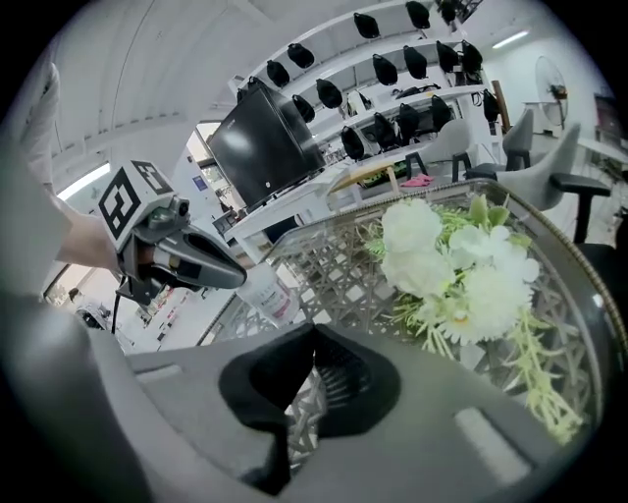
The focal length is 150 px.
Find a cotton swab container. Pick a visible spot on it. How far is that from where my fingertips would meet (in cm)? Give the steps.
Where the fingertips would meet: at (305, 319), depth ≈ 10.7 cm
Cotton swab container: at (269, 292), depth ≈ 18.0 cm
Ahead = object depth - fingertip depth = 18.0 - 10.7 = 7.3 cm
Right of the fingertips ≈ -5.1 cm
Down from the fingertips ≈ 0.1 cm
Straight-line distance = √(ahead² + right² + down²) = √(7.3² + (-5.1)² + 0.1²) = 8.9 cm
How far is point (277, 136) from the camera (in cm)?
52.4
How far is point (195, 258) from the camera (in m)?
0.131
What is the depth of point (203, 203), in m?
3.302
